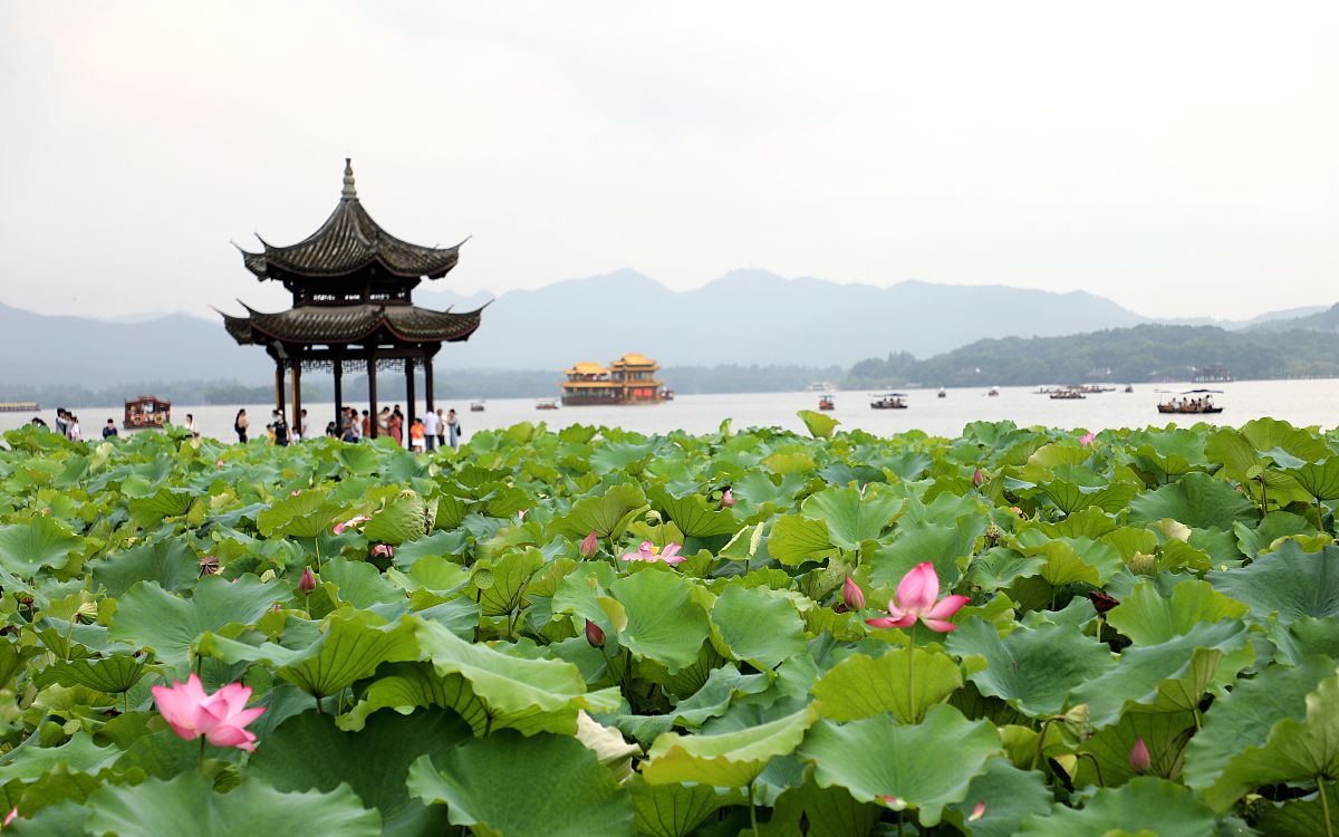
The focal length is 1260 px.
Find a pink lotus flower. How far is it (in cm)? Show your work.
Pixel: (209, 712)
Opposite edges: (154, 695), (254, 736)
Size in the image = √((254 - 154)² + (736 - 695)²) = 108 px
Physical size ≈ 21.2 cm
Depth = focal length × physical size / size in the image = 1260 × 21.2 / 108 = 247.3 cm
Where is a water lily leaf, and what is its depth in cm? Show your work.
Pixel: (192, 614)
Opposite edges: (107, 631), (289, 590)
Size in the image = √((289 - 107)² + (631 - 590)²) = 187 px
Physical size ≈ 41.3 cm
Depth = focal length × physical size / size in the image = 1260 × 41.3 / 187 = 278.3 cm
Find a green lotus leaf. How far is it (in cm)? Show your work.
Pixel: (1167, 672)
Opposite edges: (1071, 703), (1250, 641)
Size in the image = √((1250 - 1071)² + (703 - 641)²) = 189 px
Physical size ≈ 38.2 cm
Depth = focal length × physical size / size in the image = 1260 × 38.2 / 189 = 254.7 cm
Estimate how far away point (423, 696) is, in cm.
253.1
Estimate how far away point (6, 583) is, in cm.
318.0
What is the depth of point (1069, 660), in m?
2.623
